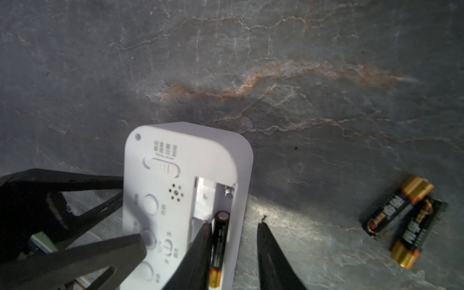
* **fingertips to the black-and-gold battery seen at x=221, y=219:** 1.2 centimeters.
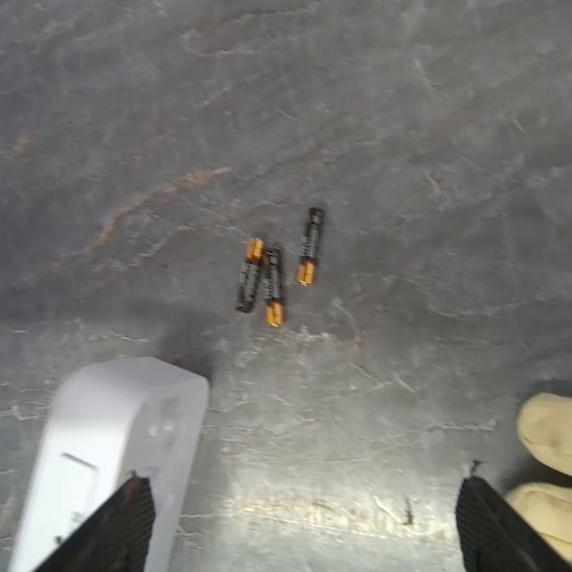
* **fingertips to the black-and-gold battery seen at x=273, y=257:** 15.8 centimeters.
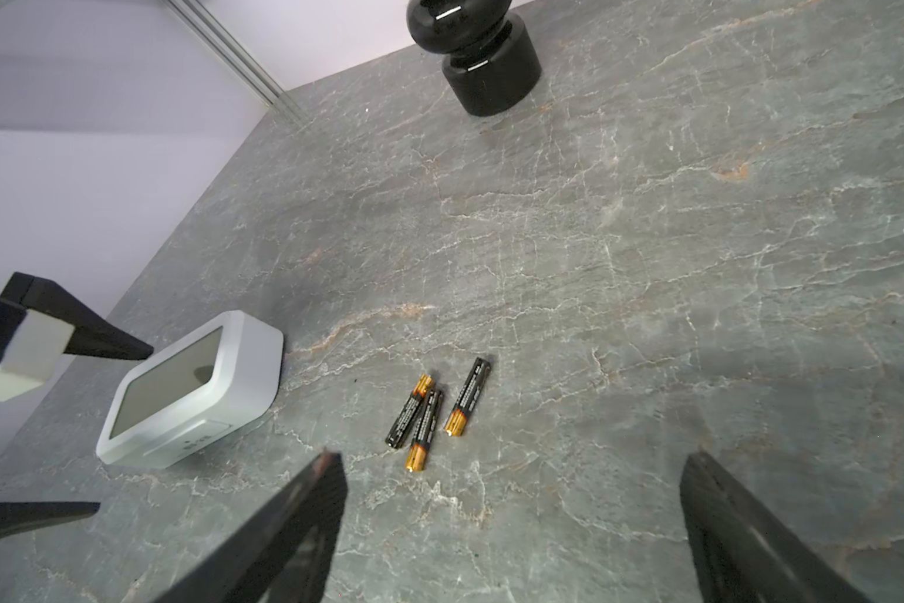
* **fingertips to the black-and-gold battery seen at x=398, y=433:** 17.0 centimeters.
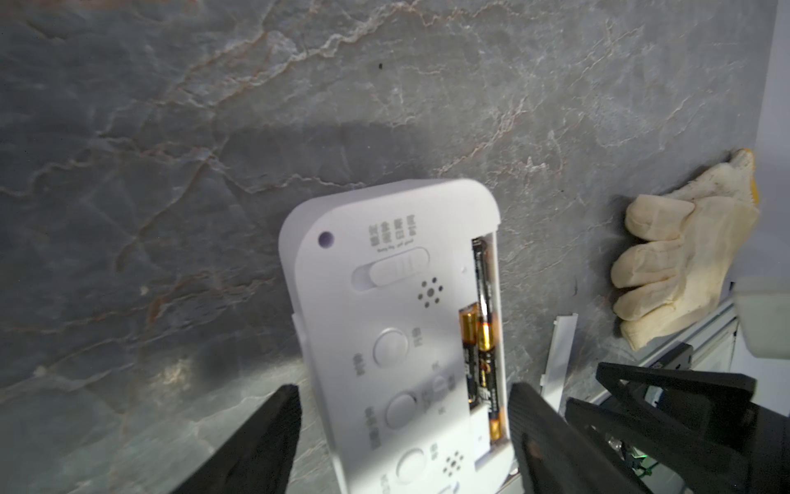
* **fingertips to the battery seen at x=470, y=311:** 3.9 centimeters.
